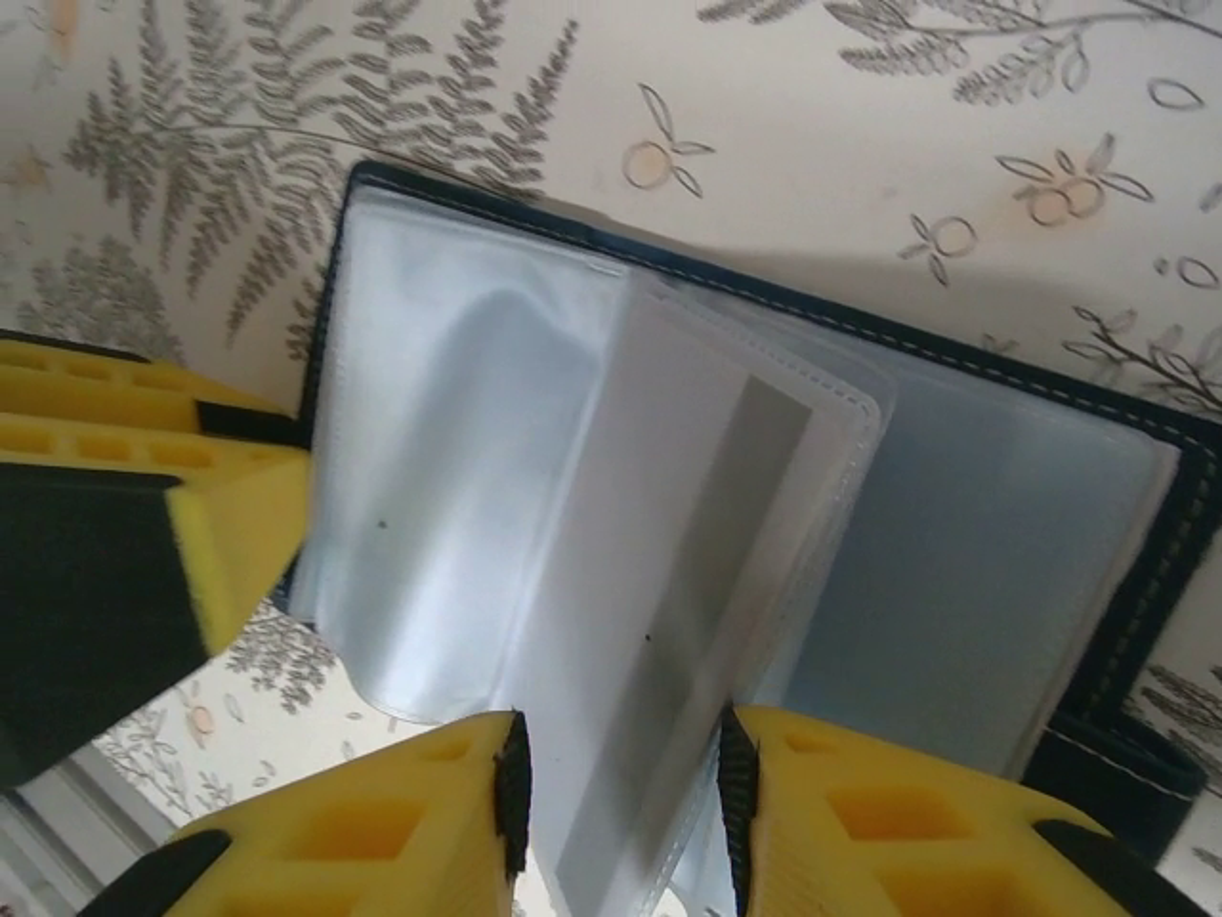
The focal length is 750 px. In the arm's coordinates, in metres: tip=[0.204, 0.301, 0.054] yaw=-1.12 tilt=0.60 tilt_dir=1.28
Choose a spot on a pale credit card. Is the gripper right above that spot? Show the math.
Pale credit card: pixel (629, 612)
Where the gripper would land: (664, 707)
Gap right in the image ≈ -0.008 m
Gap up in the image ≈ 0.012 m
Image right, in the arm's axes = (cos(yaw), sin(yaw)) = (cos(-1.12), sin(-1.12)) = (0.436, -0.900)
Image up, in the arm's axes = (-sin(yaw), cos(yaw)) = (0.900, 0.436)
Move = gap right * image right + gap up * image up = -0.008 * (0.436, -0.900) + 0.012 * (0.900, 0.436) = (0.007, 0.012) m
Goal = tip + move = (0.204, 0.301) + (0.007, 0.012) = (0.211, 0.313) m
Distance to move = sqrt(0.007^2 + 0.012^2) = 0.014 m
Lined up (within 0.02 m)? 0.014 < 0.02, so yes
